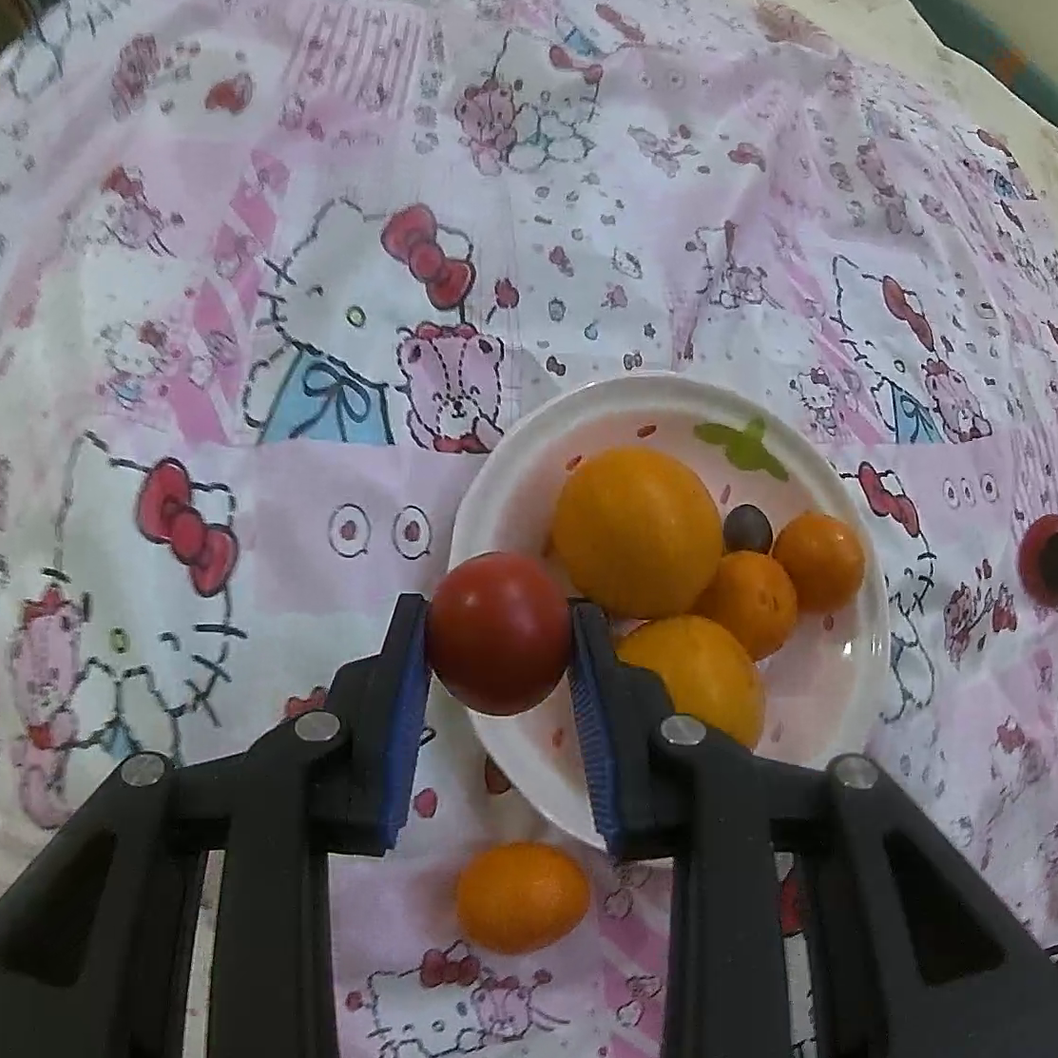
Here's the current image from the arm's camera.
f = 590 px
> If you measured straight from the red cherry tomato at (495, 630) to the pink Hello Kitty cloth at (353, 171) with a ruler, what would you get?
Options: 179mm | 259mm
259mm
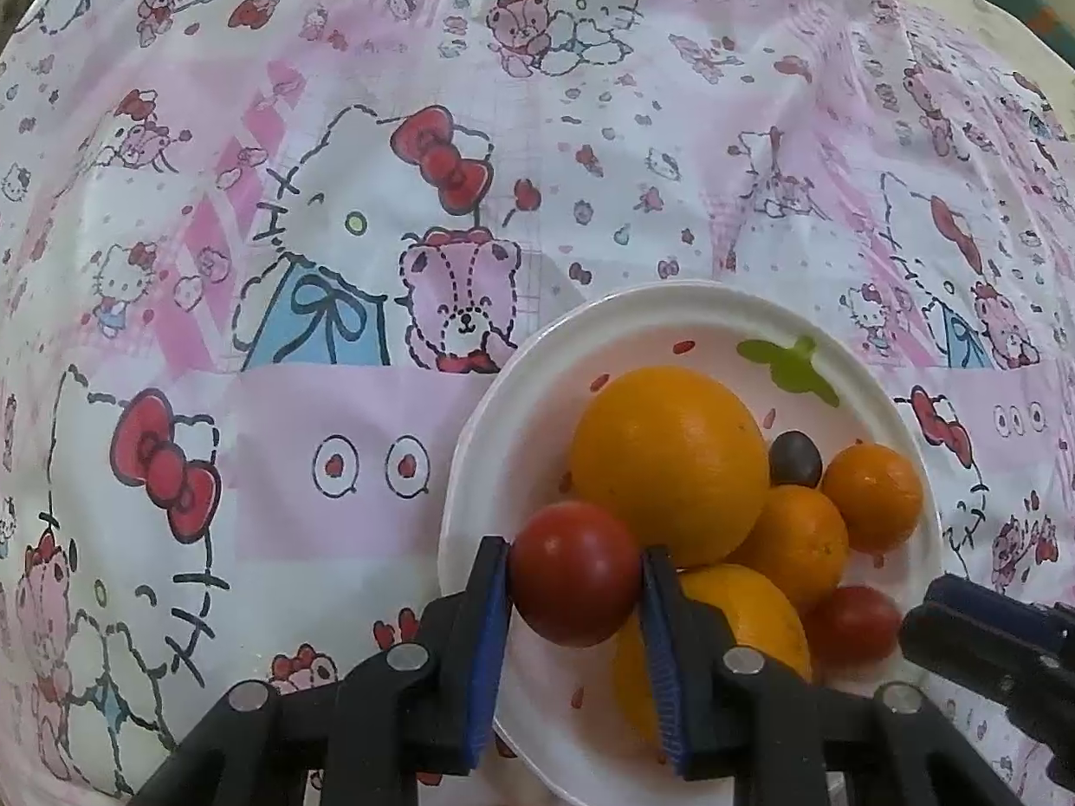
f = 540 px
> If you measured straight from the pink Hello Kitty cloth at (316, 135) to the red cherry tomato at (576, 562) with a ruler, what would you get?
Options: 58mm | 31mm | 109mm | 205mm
205mm
